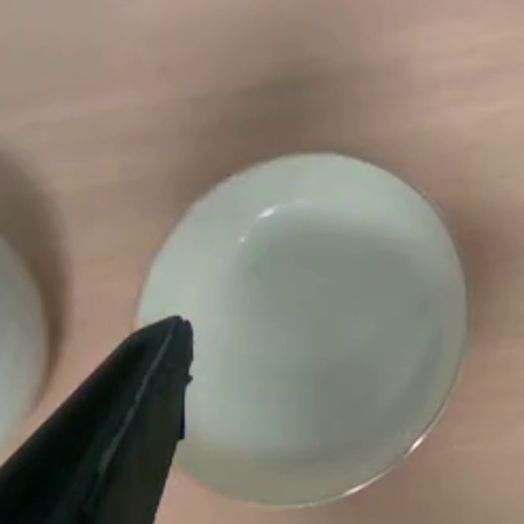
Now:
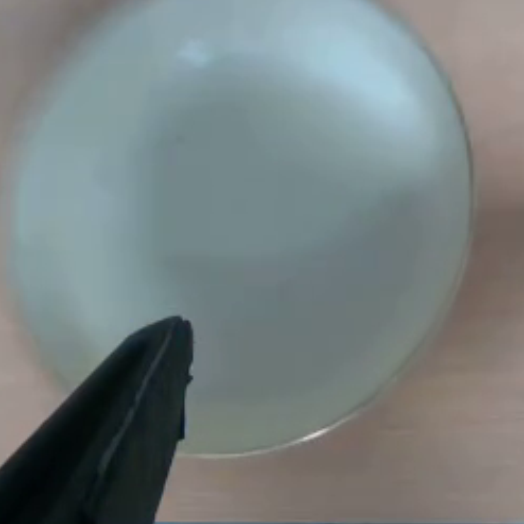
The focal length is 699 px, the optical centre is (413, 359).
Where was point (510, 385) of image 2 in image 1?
[509, 446]
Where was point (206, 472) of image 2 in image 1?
[278, 522]
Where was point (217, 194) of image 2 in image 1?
[285, 309]
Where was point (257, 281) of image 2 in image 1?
[316, 373]
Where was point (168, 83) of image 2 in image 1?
[249, 229]
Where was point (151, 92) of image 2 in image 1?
[236, 236]
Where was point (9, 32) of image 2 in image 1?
[132, 197]
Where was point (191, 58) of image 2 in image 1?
[266, 210]
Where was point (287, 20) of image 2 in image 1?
[335, 179]
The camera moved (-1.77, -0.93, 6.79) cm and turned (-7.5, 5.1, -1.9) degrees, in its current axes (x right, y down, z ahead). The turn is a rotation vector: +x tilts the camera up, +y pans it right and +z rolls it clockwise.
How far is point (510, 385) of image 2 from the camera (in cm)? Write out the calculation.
Same point in image 1: (509, 446)
Lens distortion: small
Corrected for the turn = (509, 446) rotated by (7.5, -5.1, 1.9) degrees = (444, 356)
Shift in x = 444 − 510 = -66 px
Pixels from centre = 444 − 413 = 31 px
Depth = (focal length × move right − pixels from centre × move ahead) ÷ shift = (699 × (-1.77) − 31 × 6.79) ÷ (-66) = (-1237.23 − 210.49) ÷ (-66) = -1447.72 ÷ (-66) = 21.9 cm
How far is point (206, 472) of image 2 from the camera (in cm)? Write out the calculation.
Same point in image 1: (278, 522)
Lens distortion: small
Corrected for the turn = (278, 522) rotated by (7.5, -5.1, 1.9) degrees = (212, 425)
Shift in y = 425 − 472 = -47 px
Pixels from centre = 425 − 359 = 66 px
Depth = (focal length × move down − pixels from centre × move ahead) ÷ shift = (699 × (-0.93) − 66 × 6.79) ÷ (-47) = (-650.07 − 448.14) ÷ (-47) = -1098.21 ÷ (-47) = 23.4 cm
